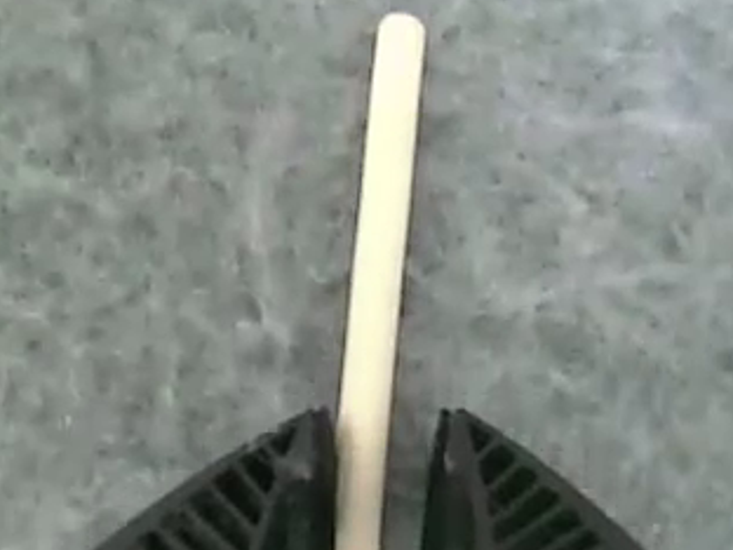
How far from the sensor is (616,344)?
0.400 feet

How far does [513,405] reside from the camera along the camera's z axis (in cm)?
12.2

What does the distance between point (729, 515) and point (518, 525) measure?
29mm

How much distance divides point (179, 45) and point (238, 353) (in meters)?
0.039

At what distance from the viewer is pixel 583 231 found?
12.4cm

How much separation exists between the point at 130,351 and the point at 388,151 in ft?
0.126

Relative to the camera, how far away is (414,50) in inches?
4.96

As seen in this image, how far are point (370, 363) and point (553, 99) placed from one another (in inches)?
1.52

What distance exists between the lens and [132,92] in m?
0.131

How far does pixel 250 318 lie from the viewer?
12.5cm

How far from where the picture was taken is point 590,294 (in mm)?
123

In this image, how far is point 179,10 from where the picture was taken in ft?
0.433

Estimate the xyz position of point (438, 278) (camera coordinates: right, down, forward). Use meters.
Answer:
(0.008, 0.000, 0.125)

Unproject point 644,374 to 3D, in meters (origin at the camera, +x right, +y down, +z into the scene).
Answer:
(0.032, 0.012, 0.121)

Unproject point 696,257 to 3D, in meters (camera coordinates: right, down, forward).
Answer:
(0.039, -0.002, 0.122)

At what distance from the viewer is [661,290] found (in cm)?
12.2

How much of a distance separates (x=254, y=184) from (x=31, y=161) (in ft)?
0.090

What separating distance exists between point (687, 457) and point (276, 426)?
4.7cm
